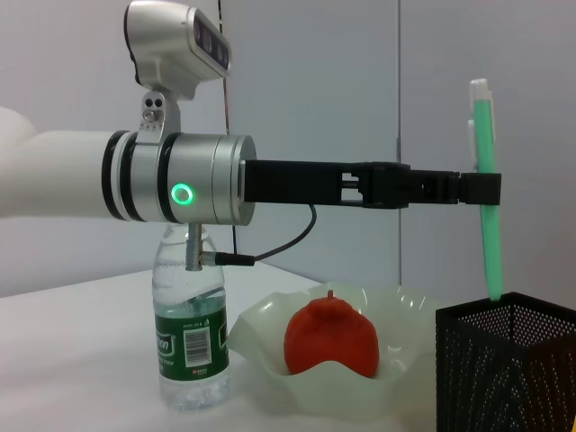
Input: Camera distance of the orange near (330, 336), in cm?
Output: Around 47.4cm
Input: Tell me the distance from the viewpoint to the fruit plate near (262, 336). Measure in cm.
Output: Around 51.9cm
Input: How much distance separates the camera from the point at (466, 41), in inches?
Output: Around 21.9in
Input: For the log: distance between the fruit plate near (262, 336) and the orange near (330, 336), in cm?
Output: Around 7.7cm
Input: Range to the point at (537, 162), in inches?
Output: Around 20.2in
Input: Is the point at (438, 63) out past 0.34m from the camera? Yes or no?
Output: Yes
